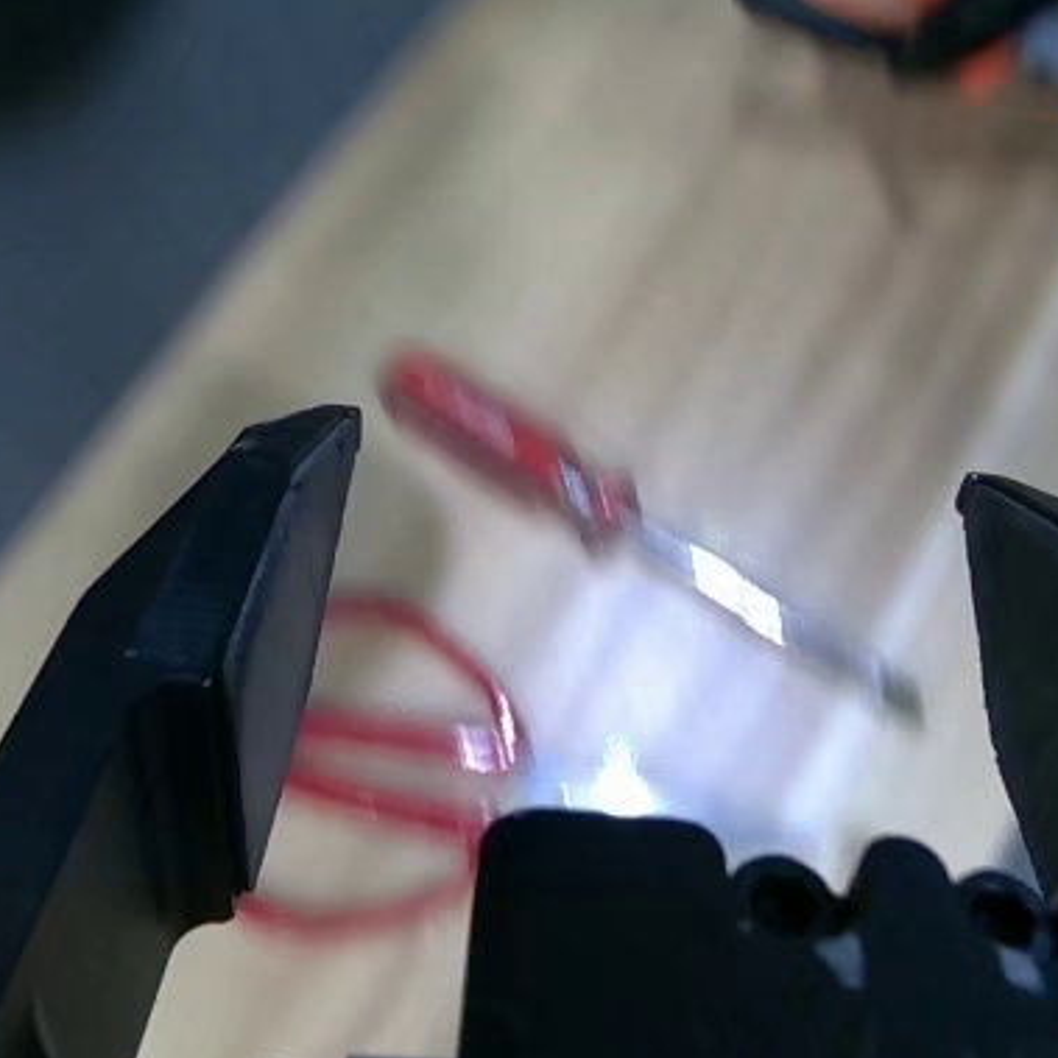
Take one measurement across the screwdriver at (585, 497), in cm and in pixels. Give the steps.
Actual span ≈ 19.5 cm
Endpoints: (389, 368), (921, 718)
Apparent span = √((921 - 389)² + (718 - 368)²) = 637 px
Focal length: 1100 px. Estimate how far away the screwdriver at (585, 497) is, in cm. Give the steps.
Distance from the camera = focal length × actual span / apparent span = 1100 × 19.5 / 637 = 33.7 cm
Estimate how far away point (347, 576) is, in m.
0.34
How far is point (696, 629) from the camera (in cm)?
32.1
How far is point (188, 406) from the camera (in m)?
0.37
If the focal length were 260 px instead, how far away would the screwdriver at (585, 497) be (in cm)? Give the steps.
Distance from the camera = focal length × actual span / apparent span = 260 × 19.5 / 637 = 8.0 cm
